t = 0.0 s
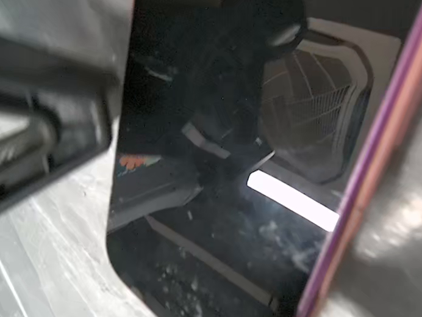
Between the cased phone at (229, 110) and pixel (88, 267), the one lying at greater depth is pixel (88, 267).
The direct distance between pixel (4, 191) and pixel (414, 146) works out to 4 inches.
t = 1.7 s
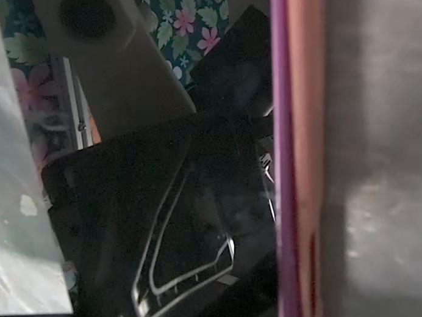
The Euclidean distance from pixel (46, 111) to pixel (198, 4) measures 2 inches.
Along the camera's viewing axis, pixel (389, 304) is 3 inches out.
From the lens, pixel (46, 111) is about 4 inches away.
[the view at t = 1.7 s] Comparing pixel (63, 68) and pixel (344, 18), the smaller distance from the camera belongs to pixel (344, 18).
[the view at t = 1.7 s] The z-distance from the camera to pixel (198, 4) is 3 inches.
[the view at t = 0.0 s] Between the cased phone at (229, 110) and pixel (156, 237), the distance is 2 inches.
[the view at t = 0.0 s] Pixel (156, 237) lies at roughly 5 inches from the camera.
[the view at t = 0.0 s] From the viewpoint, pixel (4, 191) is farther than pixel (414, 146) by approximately 1 inch.
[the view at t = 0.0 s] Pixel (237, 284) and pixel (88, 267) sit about 5 inches from each other.
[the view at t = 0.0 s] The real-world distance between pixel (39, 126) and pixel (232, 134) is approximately 2 inches.
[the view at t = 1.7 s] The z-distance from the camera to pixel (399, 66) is 2 inches.
